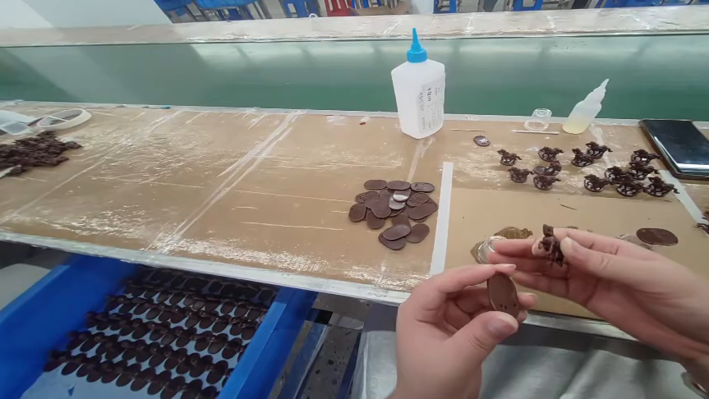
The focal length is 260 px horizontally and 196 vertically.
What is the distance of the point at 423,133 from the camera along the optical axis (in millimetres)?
422

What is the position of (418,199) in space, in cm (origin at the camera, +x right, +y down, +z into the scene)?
(8.8, 0.1, 35.1)

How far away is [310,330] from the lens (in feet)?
1.633

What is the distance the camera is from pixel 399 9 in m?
2.509

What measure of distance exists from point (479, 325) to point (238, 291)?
533 millimetres

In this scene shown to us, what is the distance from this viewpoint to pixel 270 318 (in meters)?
0.419

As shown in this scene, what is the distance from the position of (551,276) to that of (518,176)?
20.7cm

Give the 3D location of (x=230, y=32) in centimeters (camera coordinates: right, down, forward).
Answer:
(-54.3, -99.2, 120.3)

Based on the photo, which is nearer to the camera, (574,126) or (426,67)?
(426,67)

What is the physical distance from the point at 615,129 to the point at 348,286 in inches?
20.87

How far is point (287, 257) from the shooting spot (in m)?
0.353

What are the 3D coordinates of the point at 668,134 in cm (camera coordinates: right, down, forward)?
(50.0, -13.3, 30.9)

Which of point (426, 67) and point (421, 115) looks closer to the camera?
point (426, 67)

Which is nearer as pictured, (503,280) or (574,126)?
(503,280)

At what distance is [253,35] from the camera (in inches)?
44.91

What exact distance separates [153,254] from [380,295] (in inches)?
12.24

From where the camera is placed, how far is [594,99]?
30.5cm

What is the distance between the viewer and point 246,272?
357 millimetres

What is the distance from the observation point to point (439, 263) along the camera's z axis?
0.291 metres

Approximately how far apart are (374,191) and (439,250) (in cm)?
14.2

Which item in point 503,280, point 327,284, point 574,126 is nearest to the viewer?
point 503,280

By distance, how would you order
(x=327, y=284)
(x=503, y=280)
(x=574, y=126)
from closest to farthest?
(x=503, y=280) < (x=327, y=284) < (x=574, y=126)

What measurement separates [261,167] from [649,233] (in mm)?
536
